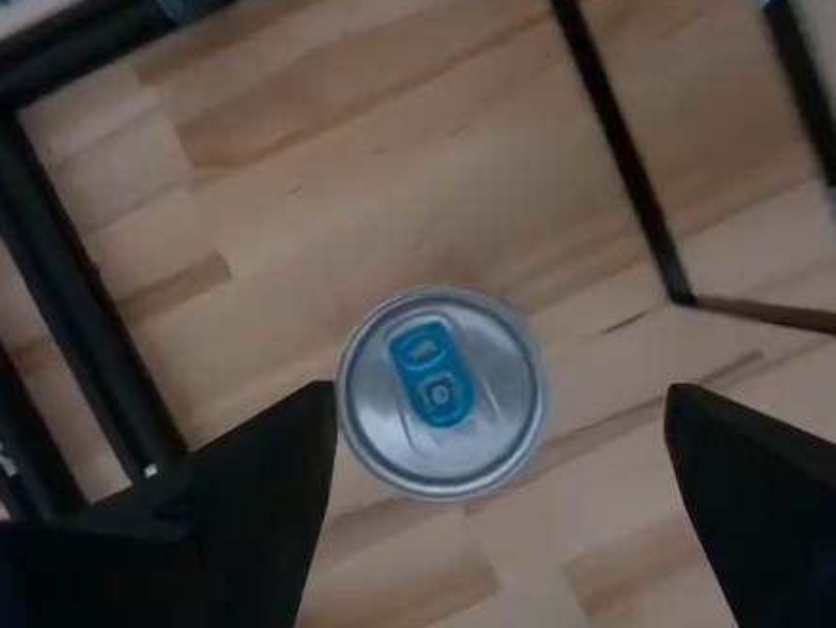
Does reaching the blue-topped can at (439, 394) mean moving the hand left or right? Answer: left
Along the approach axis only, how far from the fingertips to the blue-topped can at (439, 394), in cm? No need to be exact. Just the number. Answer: 3
